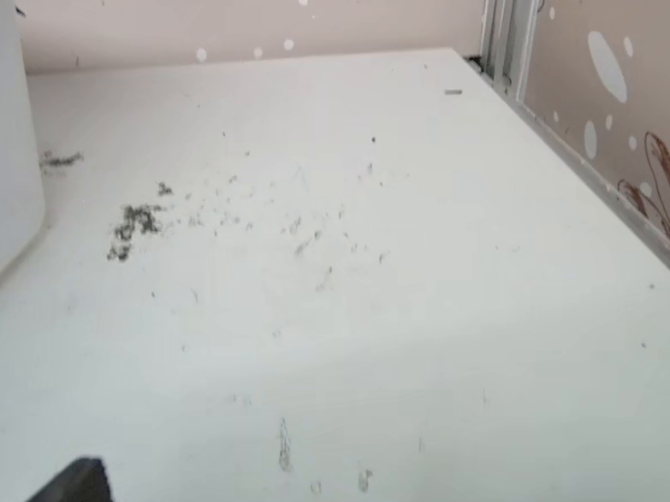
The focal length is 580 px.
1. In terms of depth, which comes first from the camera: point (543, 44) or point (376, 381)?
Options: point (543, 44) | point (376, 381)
point (376, 381)
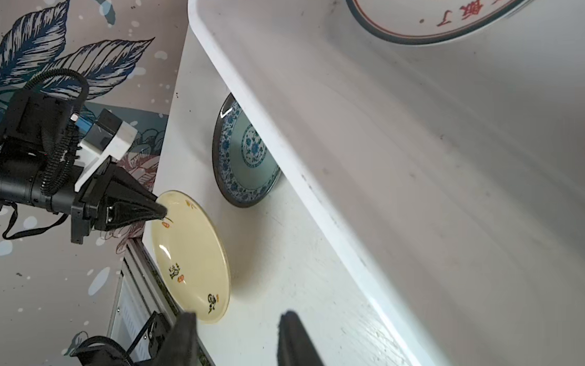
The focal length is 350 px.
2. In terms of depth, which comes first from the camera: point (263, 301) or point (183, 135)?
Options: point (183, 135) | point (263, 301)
point (263, 301)
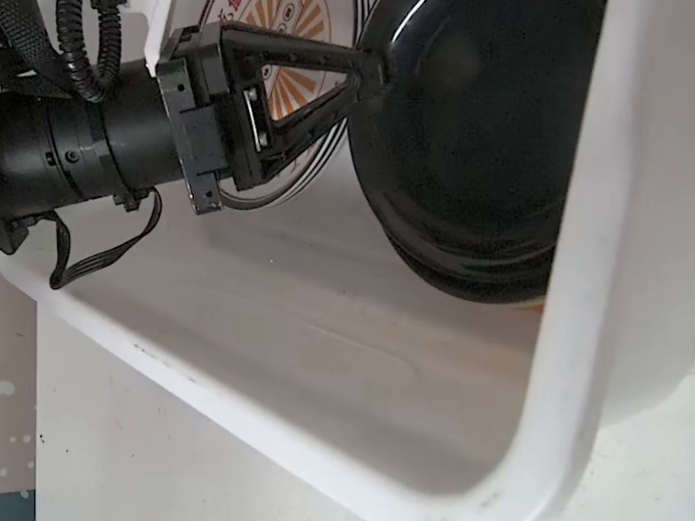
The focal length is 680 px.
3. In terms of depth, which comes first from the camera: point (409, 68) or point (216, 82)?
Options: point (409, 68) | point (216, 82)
point (216, 82)
